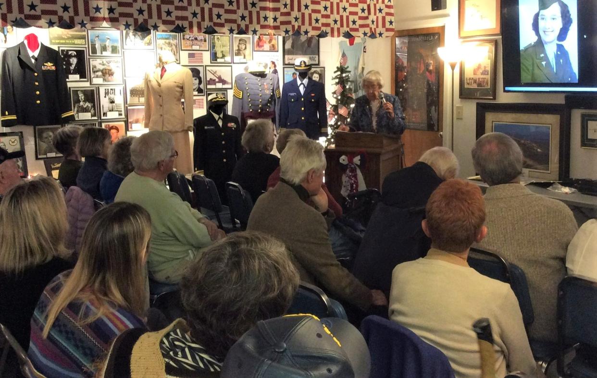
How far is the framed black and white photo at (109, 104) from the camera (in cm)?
628.1
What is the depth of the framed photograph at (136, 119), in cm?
645.3
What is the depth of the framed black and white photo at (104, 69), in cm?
622.7
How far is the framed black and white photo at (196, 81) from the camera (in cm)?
691.4
